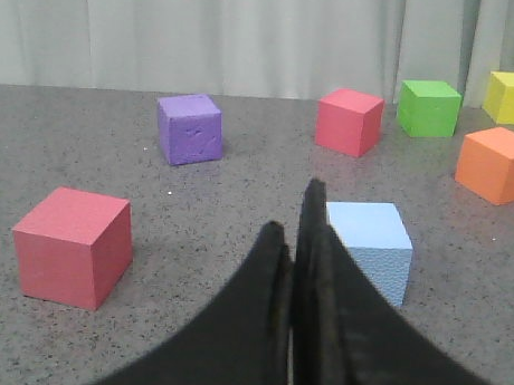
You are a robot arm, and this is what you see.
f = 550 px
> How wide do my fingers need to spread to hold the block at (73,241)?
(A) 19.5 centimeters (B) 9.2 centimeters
B
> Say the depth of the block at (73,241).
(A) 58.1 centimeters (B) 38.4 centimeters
B
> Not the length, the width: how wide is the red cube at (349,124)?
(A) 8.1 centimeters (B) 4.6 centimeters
A
